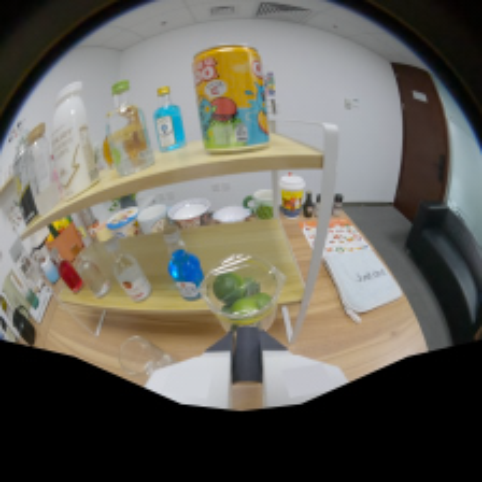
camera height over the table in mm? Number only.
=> 358
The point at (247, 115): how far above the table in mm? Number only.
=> 359
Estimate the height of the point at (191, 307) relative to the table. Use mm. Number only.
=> 160
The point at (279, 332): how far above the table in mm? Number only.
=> 0
